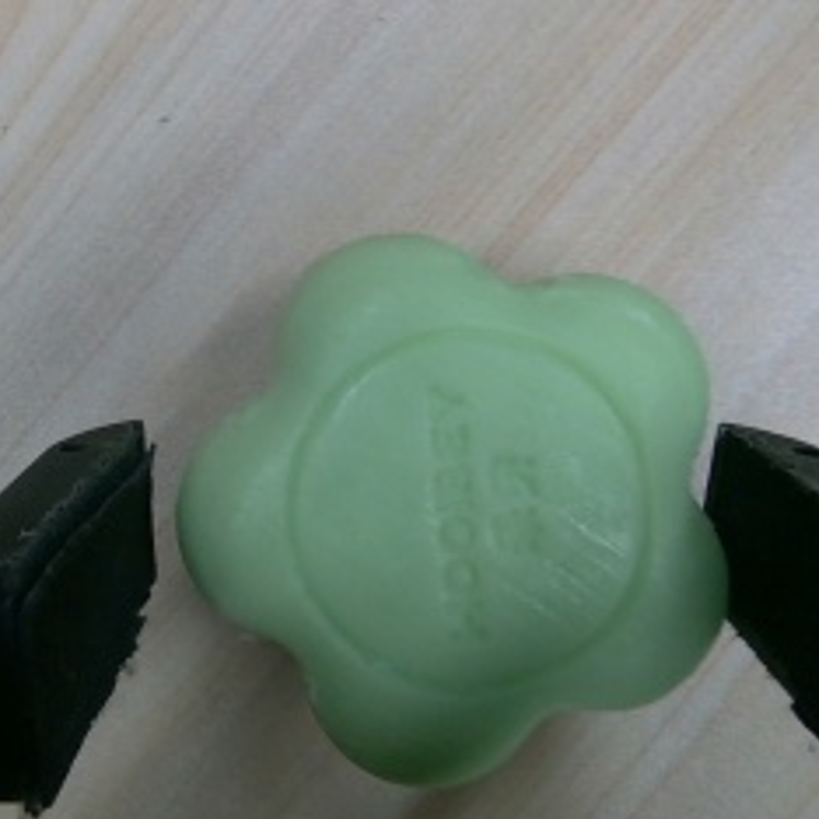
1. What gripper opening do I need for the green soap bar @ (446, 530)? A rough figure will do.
Around 0.06 metres, I'd say.
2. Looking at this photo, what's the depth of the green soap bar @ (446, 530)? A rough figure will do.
Roughly 0.08 metres.
